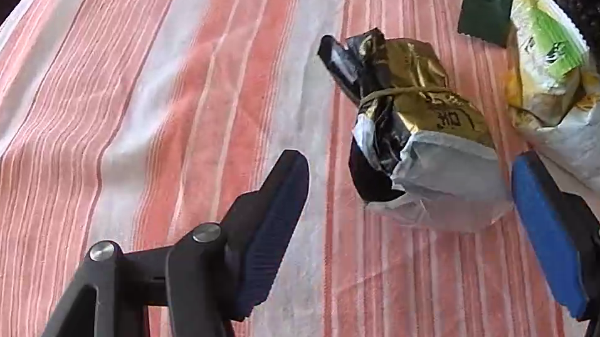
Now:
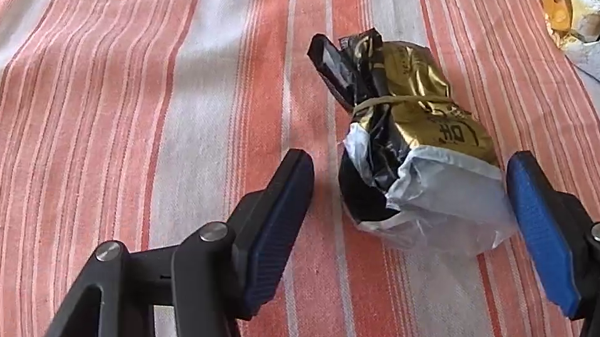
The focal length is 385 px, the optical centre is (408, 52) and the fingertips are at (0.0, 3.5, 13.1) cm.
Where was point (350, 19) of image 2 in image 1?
[253, 112]
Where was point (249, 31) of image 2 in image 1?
[161, 131]
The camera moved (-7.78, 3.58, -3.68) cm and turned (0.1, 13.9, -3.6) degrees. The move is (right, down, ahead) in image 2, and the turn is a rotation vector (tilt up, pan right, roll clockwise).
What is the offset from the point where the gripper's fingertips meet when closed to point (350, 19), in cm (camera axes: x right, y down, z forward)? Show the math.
Same point in image 1: (253, 112)
Lens distortion: small
Without the rotation = (253, 112) rotated by (-0.1, -13.9, 3.6) degrees = (126, 107)
Parallax in x = 126 - 350 = -224 px
Pixels from centre = 126 - 408 = -282 px
Depth = (focal length * move right - pixels from centre * move ahead) / parallax = (385 * (-7.78) - (-282) * (-3.68)) / (-224) = (-2995.3 - 1037.76) / (-224) = -4033.06 / (-224) = 18.0 cm
Right of the camera = (x - centre x) * depth / focal length = (350 - 408) * 18.0 / 385 = -2.7 cm
Down from the camera = (y - centre y) * depth / focal length = (19 - 52) * 18.0 / 385 = -1.5 cm
From the fingertips = (right, down, depth) - fingertips = (-2.7, -1.5, 18.0) - (0.0, 3.5, 13.1) = (-2.7, -5.0, 4.9) cm
Between the fingers? no
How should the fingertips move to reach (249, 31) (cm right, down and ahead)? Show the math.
Same point in image 1: (161, 131)
Lens distortion: too large to triangulate
Estimated depth: about 15.0 cm
Right of the camera: about -6.6 cm
Down from the camera: about -0.9 cm
From the fingertips = (right, down, depth) - fingertips = (-6.6, -0.9, 15.0) - (0.0, 3.5, 13.1) = (-6.6, -4.4, 1.9) cm
Between the fingers? no
